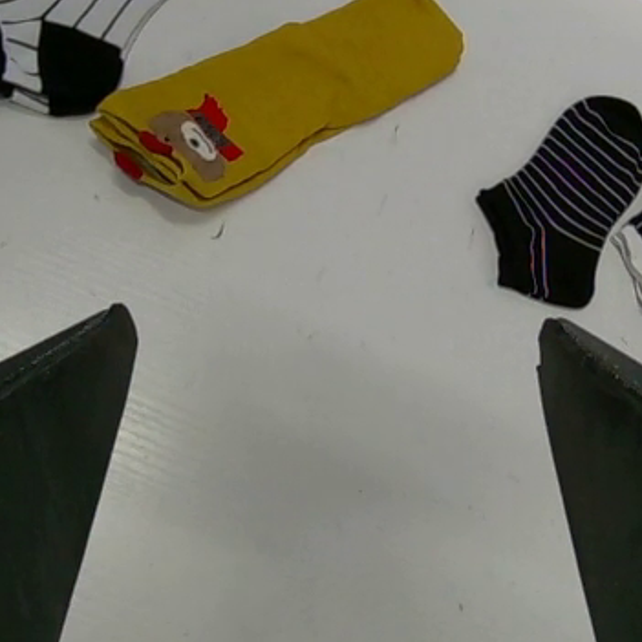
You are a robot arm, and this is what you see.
Looking at this image, is the yellow sock seen at (222, 123) too wide for a gripper whose fingers open to 16 cm?
A) Yes B) No
B
To reach the black sock seen at (555, 213), which way would the yellow sock seen at (222, 123) need to slide across the image, right or left?
A) right B) left
A
